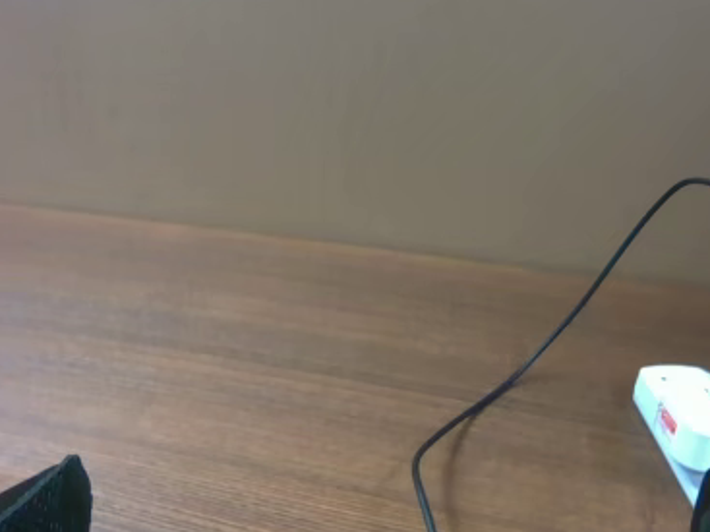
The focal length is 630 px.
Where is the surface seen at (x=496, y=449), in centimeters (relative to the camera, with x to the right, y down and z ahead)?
(8.7, 11.2, 37.8)

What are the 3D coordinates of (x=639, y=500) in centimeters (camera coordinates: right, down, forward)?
(15.9, 13.1, 34.0)

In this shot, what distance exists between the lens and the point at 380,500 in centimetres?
34.3

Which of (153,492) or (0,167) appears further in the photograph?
(0,167)

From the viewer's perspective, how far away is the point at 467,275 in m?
0.60

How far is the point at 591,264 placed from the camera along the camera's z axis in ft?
1.94

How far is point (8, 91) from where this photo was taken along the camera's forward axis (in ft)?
2.29

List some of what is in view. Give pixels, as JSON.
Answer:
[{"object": "cable", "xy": [540, 353]}]

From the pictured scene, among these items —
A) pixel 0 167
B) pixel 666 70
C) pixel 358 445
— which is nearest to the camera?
pixel 358 445

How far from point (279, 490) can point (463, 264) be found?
13.13 inches

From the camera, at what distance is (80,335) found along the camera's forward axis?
0.50 meters

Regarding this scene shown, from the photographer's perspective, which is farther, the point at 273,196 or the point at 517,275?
the point at 273,196

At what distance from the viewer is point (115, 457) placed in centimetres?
37.3

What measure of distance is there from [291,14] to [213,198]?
8.31 inches

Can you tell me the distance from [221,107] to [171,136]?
0.228 feet

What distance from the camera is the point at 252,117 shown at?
628 millimetres

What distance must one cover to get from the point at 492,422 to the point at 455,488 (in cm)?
6.5

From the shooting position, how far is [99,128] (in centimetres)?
68.6
